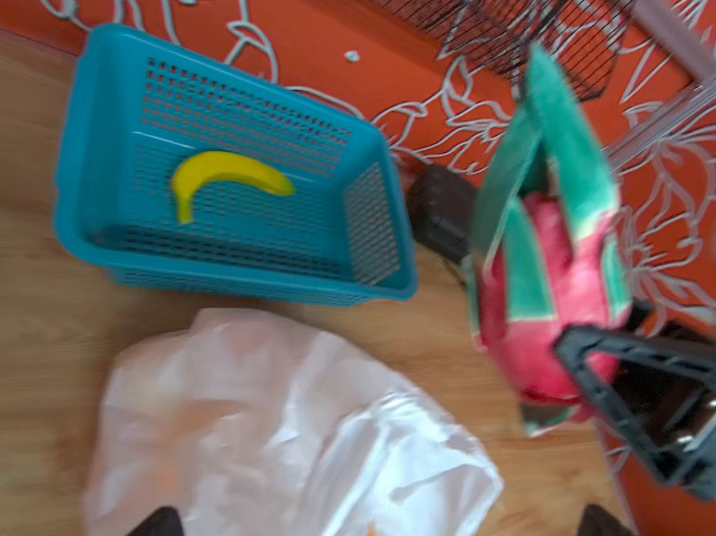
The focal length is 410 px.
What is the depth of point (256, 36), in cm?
52.9
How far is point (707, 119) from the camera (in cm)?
71.0
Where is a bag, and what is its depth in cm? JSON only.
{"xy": [265, 423], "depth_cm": 29.1}
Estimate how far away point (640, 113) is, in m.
0.765
